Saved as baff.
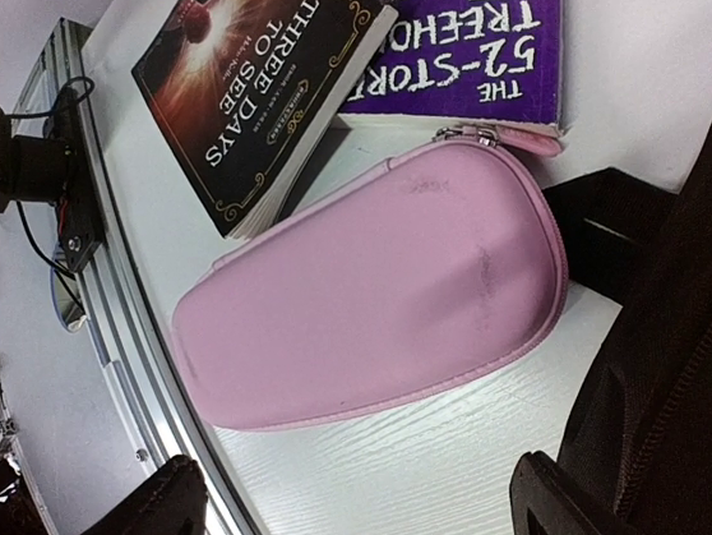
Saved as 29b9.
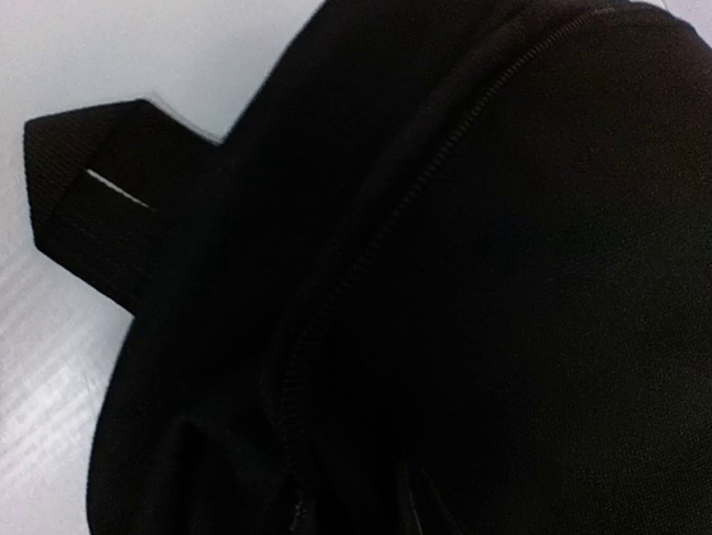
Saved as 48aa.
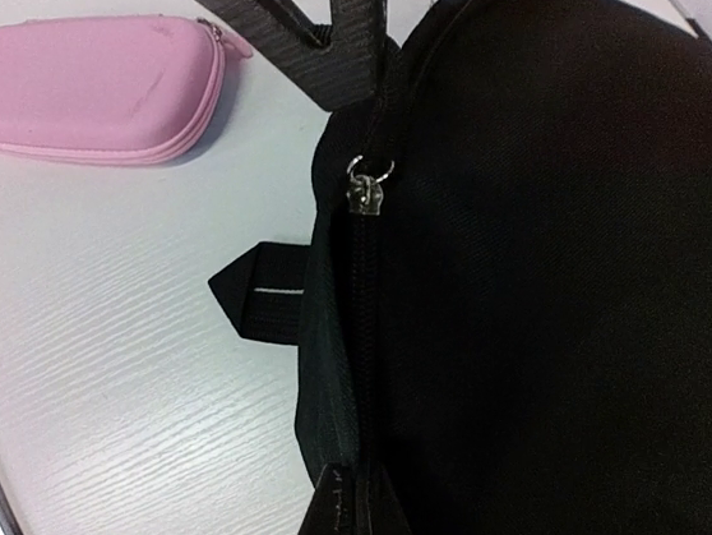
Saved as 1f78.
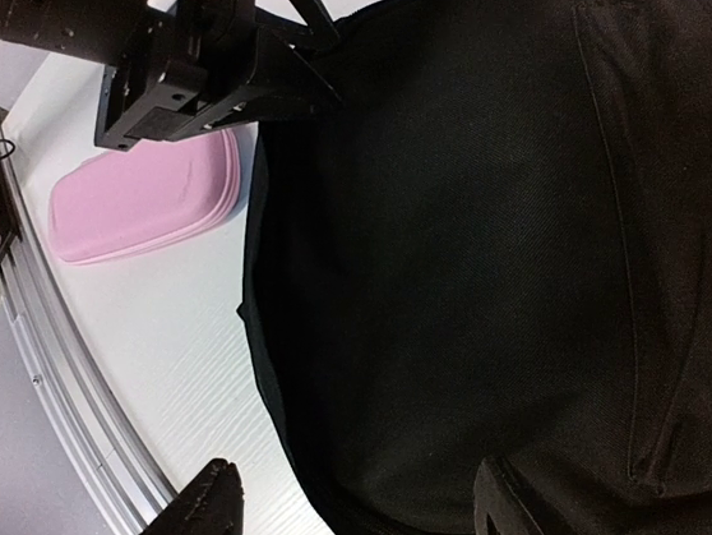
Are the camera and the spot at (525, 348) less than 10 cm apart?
no
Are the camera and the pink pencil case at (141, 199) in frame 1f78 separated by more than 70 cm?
no
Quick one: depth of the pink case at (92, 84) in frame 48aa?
20.7 cm
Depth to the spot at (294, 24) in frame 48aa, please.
8.9 cm
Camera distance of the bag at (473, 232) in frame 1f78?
18.6 cm
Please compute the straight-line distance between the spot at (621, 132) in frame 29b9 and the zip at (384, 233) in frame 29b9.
7.5 cm
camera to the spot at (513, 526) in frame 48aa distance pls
12.1 cm
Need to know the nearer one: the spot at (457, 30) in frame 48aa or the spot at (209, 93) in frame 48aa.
the spot at (457, 30) in frame 48aa
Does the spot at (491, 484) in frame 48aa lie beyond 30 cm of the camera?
no
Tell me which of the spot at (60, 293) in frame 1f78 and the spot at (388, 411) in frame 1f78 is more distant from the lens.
the spot at (60, 293) in frame 1f78
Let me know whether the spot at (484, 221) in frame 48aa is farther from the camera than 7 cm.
yes
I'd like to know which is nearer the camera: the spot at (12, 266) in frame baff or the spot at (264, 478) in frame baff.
the spot at (264, 478) in frame baff
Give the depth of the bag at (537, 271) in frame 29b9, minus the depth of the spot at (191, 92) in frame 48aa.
-11.5 cm
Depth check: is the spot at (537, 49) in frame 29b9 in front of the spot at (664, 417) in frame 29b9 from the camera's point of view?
no
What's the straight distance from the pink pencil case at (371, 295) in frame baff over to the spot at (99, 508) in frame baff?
46.1 cm
